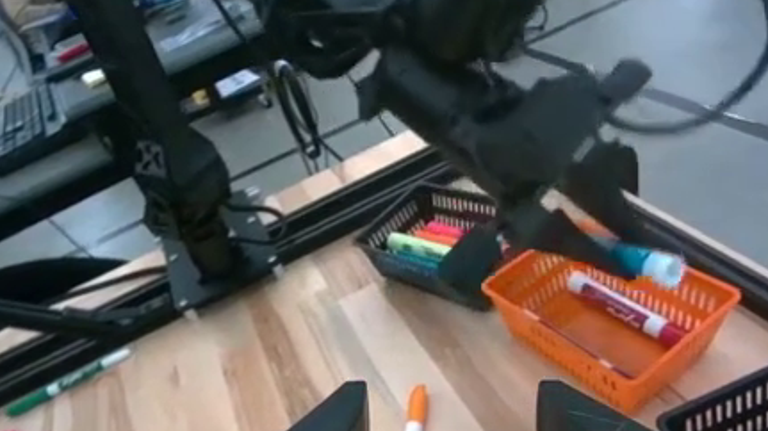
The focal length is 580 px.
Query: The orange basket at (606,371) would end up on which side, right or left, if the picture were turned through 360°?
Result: right
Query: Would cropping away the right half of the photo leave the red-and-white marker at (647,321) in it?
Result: no
